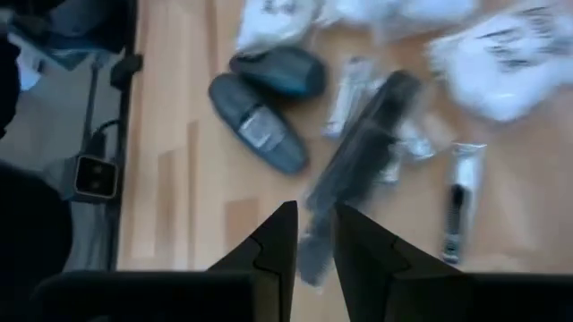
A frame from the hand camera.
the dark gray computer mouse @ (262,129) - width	37 mm
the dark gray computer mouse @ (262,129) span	111 mm
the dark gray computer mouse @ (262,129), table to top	43 mm
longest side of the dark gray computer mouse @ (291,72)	71 mm
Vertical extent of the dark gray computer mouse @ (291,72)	43 mm
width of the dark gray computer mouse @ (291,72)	36 mm
